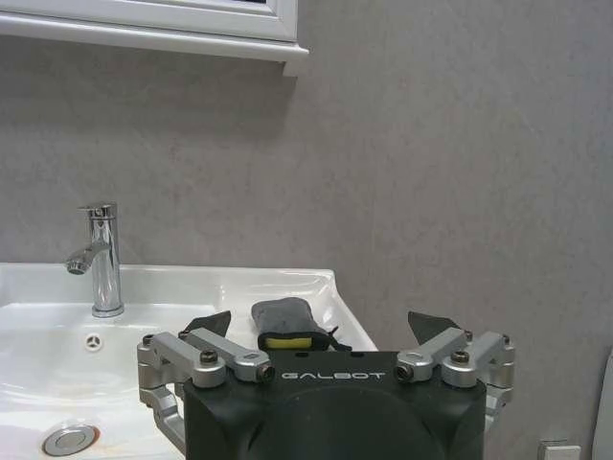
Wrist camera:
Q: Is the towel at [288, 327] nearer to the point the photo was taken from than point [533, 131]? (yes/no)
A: Yes
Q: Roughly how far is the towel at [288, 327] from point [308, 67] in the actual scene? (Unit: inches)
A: 18.5 in
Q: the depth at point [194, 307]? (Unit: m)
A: Looks like 0.684 m.
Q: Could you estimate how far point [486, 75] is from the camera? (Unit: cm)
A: Maybe 73.7 cm.
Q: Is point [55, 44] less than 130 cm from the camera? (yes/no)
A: Yes
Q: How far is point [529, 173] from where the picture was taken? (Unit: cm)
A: It's roughly 78.0 cm from the lens.
